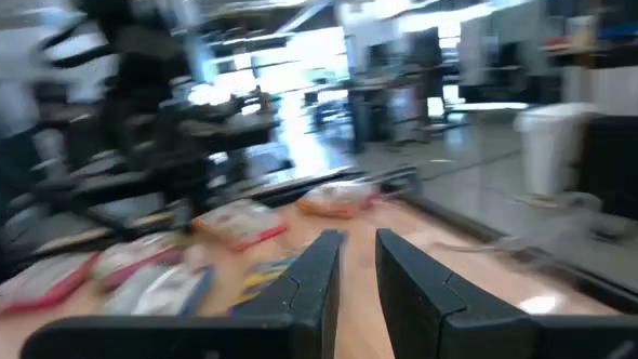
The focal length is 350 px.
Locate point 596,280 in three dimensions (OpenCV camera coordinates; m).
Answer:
(0.277, 0.101, 0.337)

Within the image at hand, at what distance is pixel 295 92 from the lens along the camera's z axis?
16.953 ft

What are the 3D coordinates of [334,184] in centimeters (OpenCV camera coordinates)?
(3.2, 1.0, 70.5)

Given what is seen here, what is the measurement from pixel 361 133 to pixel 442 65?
1.509 m

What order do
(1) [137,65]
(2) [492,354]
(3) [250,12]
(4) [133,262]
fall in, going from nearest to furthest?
(2) [492,354]
(1) [137,65]
(4) [133,262]
(3) [250,12]

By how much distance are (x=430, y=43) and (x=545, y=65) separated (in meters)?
1.489

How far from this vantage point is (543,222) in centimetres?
216.7

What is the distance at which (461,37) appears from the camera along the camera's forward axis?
4847mm

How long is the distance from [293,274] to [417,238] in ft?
1.565

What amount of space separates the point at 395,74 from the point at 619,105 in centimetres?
294.4

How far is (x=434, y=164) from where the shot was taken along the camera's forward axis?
3831 millimetres

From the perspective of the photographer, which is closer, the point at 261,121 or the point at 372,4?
the point at 261,121

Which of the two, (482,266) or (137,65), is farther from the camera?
(482,266)

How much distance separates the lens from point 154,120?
1.264ft

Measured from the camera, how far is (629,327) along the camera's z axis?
0.034 meters

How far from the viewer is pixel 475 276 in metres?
0.404

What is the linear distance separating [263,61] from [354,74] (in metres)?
1.327

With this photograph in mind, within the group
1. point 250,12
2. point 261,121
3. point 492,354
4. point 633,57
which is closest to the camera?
point 492,354

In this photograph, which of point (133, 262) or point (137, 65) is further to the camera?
point (133, 262)

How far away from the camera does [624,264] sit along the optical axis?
1630mm

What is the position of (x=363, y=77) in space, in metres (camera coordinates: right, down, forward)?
(0.663, -1.496, 5.120)

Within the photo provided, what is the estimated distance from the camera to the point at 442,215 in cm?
56.2

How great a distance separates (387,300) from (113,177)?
1150mm
